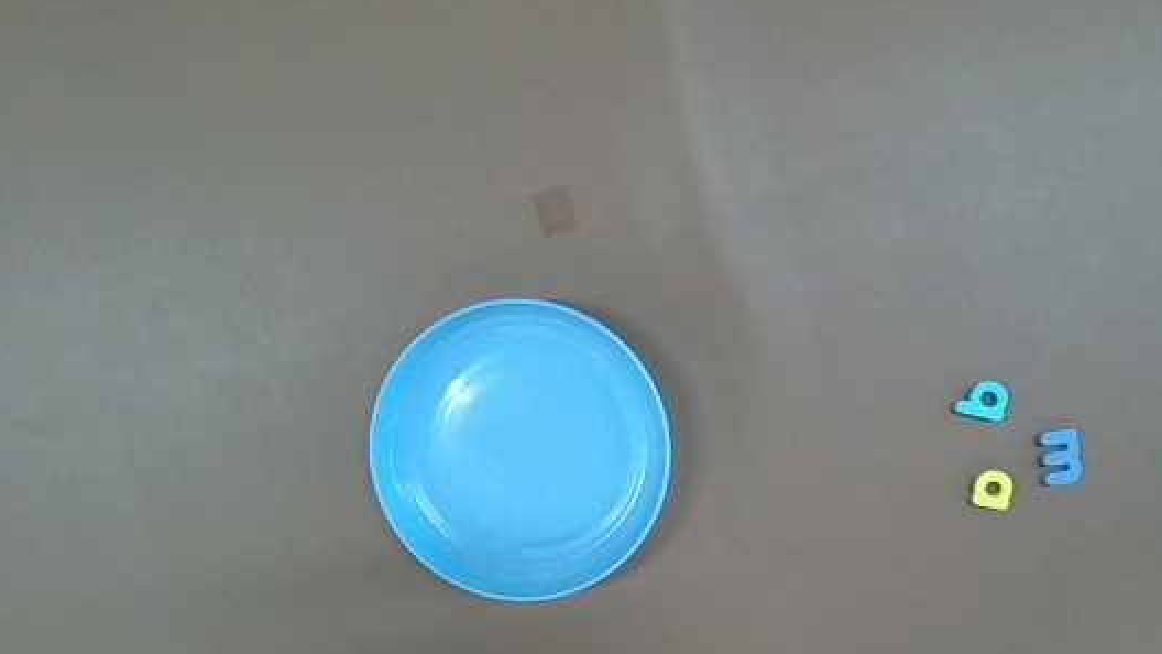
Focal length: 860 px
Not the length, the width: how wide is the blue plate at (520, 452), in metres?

0.199 m

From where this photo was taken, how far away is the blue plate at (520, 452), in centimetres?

57.4 cm

